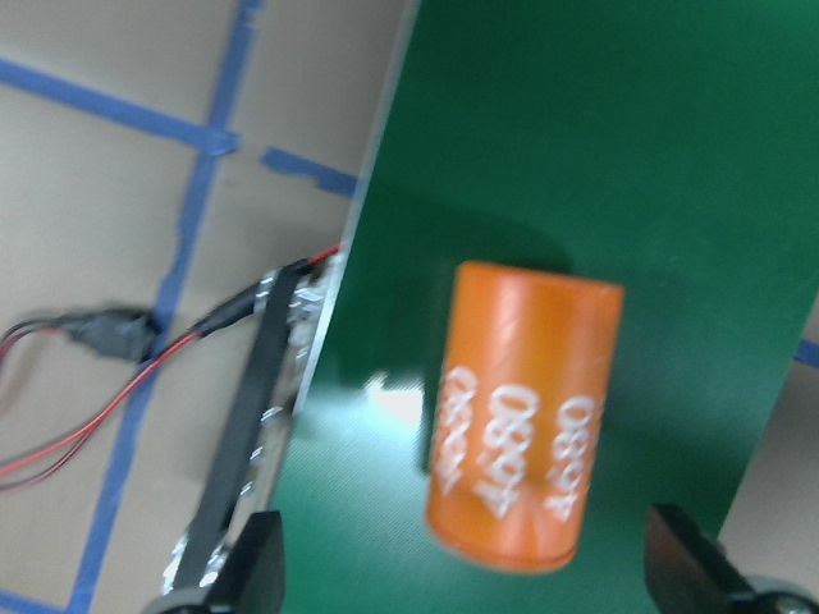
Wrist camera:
- Lateral shift needed to align the end effector with the orange cylinder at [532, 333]?
- Right: 2.0 cm.
- How far is it, along the gripper's heading, from the fingertips to the orange cylinder?
- 0.7 cm.
- Which direction, up or down in its own view, must the hand go to point right at the orange cylinder?
- Up.
